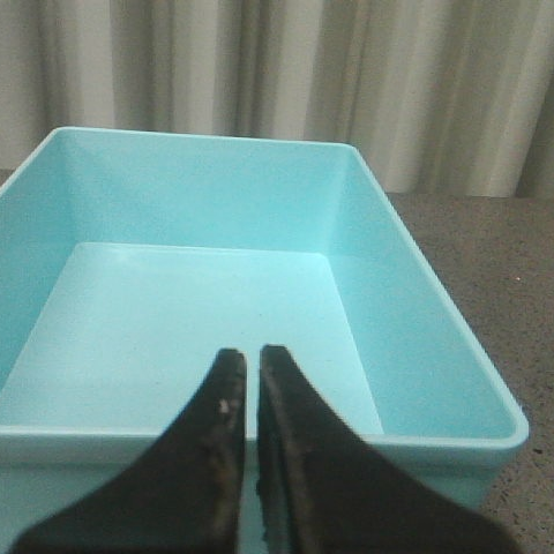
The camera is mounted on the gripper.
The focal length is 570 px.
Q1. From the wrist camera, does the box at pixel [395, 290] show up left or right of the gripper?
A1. To reach the box at pixel [395, 290], the hand has to go right.

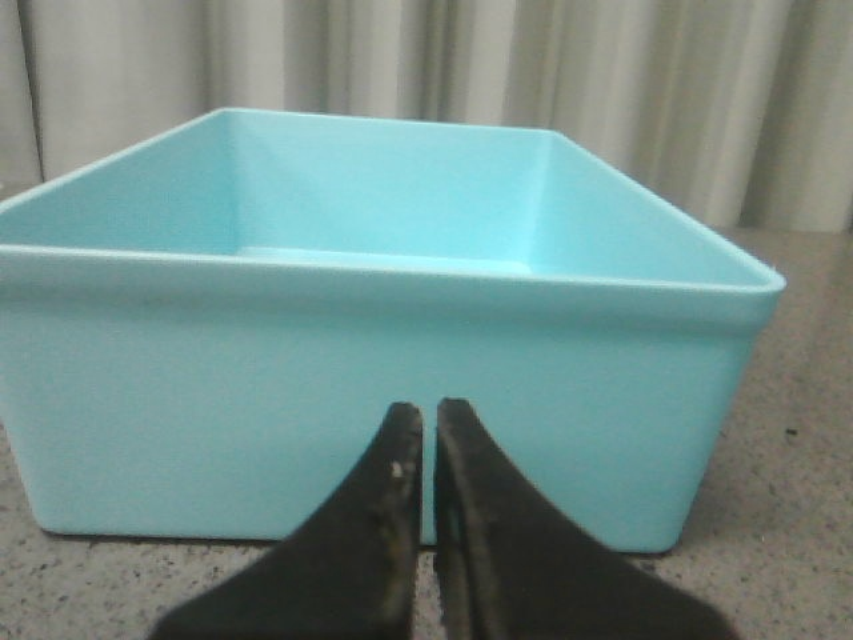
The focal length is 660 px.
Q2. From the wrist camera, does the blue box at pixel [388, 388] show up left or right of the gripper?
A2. To reach the blue box at pixel [388, 388], the hand has to go left.

